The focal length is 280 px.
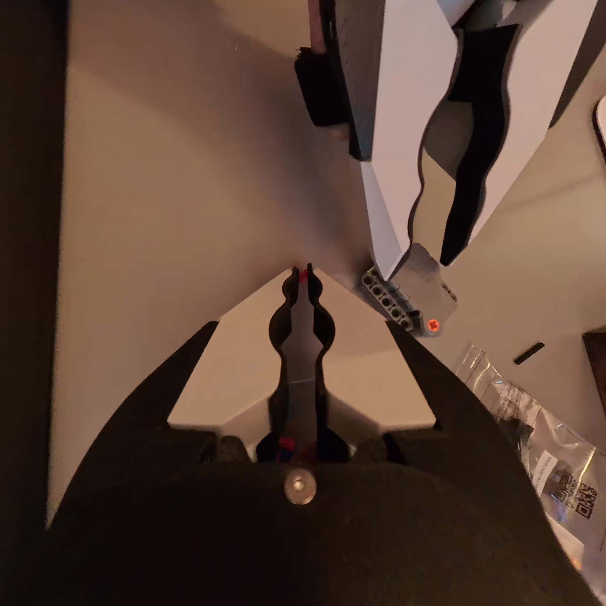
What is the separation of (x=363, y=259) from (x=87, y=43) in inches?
8.31

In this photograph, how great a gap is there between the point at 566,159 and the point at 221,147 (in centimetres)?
25.7

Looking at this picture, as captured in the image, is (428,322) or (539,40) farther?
(428,322)

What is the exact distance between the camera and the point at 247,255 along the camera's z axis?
16.0cm

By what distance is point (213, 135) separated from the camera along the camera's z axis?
167mm

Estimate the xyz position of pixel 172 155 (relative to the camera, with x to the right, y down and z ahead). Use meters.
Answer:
(-0.077, -0.088, 0.161)

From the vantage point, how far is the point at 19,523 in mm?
119

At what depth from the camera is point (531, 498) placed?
0.05 meters

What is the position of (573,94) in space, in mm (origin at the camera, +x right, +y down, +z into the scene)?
(97, -75, 97)

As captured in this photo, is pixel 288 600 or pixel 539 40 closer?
pixel 288 600

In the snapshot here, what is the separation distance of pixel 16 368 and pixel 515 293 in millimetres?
279

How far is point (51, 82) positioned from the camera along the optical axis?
147mm

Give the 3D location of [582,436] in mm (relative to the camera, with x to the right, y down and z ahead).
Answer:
(177, 83, 177)

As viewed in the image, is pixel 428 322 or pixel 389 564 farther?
pixel 428 322

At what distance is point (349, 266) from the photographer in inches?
6.67

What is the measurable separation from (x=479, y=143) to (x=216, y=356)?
129mm

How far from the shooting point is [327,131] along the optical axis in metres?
0.18

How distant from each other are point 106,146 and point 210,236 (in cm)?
7.8

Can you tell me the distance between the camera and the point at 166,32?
17.0 cm

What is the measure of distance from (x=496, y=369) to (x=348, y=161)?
16.4 cm

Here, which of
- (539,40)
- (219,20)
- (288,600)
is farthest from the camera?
(219,20)

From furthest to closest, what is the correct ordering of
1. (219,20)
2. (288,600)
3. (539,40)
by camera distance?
(219,20) → (539,40) → (288,600)

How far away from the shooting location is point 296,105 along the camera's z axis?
0.587ft
